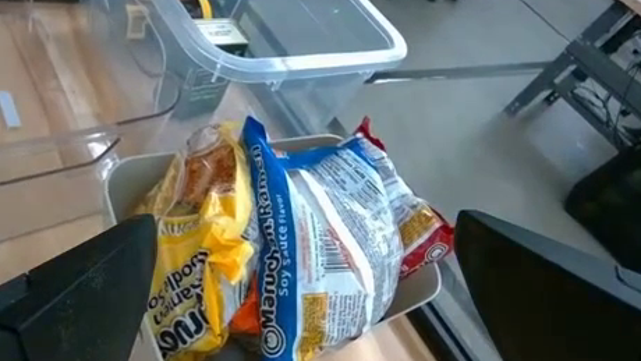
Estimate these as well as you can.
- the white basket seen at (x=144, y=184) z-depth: 25.5 cm
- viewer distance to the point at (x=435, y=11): 337.3 cm
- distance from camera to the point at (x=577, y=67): 263.4 cm
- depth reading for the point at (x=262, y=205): 23.3 cm
